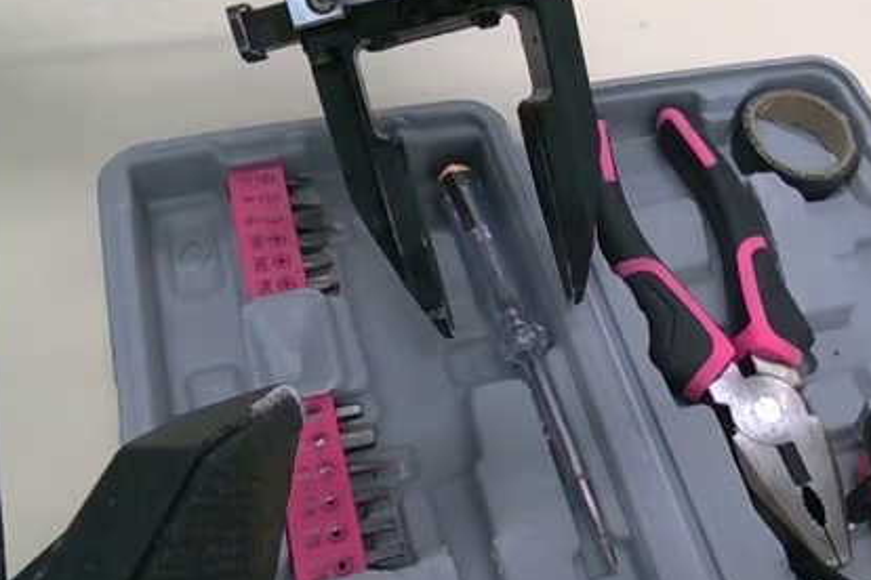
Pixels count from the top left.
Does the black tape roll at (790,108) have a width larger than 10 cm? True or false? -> false
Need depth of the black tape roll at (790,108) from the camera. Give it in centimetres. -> The black tape roll at (790,108) sits about 27.7 cm away.
